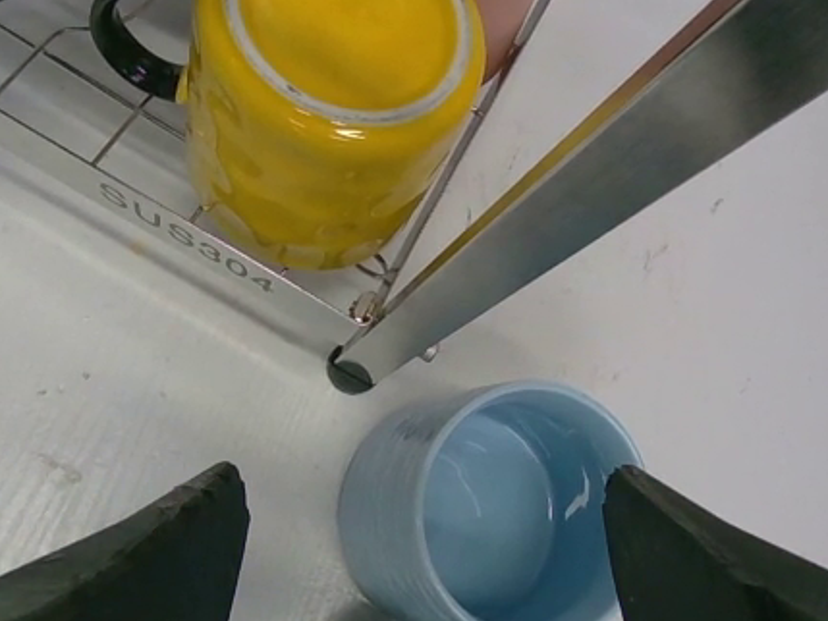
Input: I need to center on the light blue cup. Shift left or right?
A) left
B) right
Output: B
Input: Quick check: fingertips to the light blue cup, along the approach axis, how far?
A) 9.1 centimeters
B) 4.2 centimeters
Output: A
